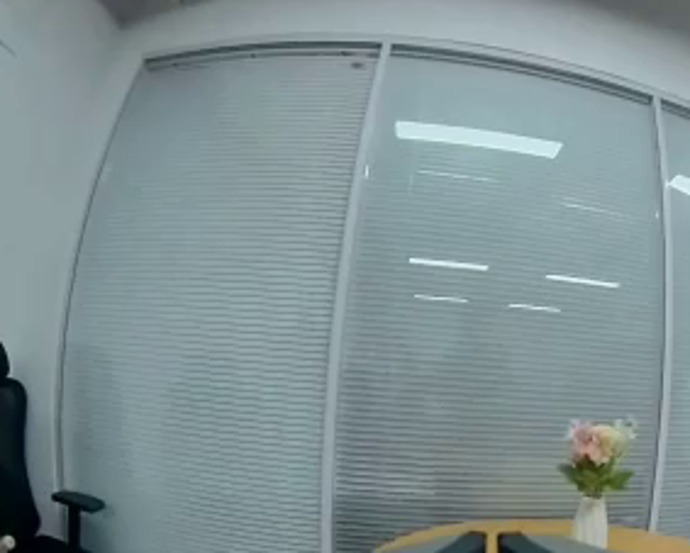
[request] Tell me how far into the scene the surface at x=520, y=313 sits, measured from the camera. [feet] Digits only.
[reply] 3.4
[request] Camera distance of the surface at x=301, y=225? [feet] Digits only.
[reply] 4.2
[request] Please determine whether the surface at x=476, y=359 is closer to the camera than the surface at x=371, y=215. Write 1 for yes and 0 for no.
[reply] 1
